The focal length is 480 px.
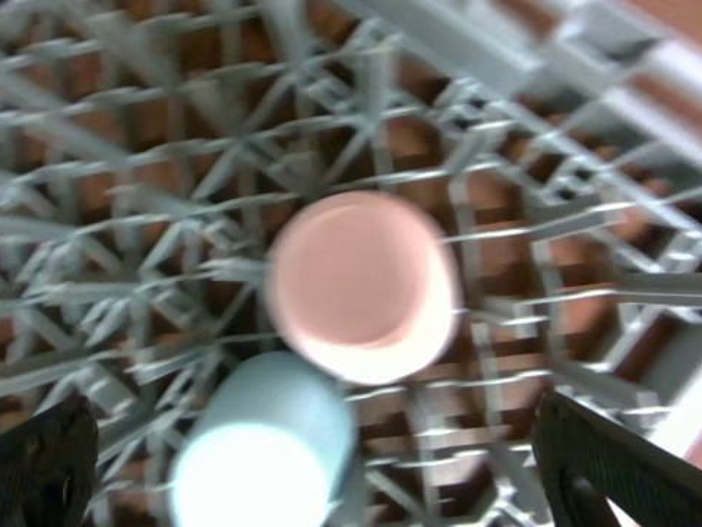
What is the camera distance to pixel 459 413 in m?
0.27

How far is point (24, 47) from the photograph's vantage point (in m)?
0.27

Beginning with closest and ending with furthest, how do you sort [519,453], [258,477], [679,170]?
[258,477]
[679,170]
[519,453]

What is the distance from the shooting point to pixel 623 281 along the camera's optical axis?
0.827 ft

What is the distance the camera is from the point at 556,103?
24.9 cm

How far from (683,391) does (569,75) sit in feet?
0.54

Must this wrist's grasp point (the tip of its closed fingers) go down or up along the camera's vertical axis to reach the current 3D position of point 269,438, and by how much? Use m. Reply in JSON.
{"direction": "down", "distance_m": 0.031}

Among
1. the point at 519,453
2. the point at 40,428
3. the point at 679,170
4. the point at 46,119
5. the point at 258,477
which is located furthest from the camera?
the point at 519,453

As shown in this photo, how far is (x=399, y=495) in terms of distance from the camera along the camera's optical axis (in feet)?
0.85

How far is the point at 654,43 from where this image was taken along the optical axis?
0.594 ft

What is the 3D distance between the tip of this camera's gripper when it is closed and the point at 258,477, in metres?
0.10

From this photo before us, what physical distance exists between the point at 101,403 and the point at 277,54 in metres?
0.23

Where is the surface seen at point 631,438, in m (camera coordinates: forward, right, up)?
(0.076, 0.042, -0.027)

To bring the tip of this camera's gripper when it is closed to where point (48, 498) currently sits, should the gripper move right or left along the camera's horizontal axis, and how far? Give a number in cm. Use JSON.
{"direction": "left", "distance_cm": 4.3}

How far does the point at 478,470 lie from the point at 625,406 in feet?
0.35

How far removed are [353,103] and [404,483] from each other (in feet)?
0.70

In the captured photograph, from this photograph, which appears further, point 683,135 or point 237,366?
point 237,366

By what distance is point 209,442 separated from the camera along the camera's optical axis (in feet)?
0.58

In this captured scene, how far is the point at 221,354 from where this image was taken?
26.2cm

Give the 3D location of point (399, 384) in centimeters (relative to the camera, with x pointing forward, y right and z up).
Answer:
(26.4, 2.6, -6.6)

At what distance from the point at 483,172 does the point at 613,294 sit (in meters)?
0.09

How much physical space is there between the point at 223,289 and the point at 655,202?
23.3cm

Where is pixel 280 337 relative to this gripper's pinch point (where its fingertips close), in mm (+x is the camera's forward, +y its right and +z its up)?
(166, -30, -6)

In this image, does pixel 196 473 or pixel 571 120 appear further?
pixel 571 120

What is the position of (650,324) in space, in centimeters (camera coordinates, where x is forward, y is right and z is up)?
(26.9, 15.9, -3.2)

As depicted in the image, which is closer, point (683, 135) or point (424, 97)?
point (683, 135)

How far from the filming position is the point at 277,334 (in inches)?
10.24
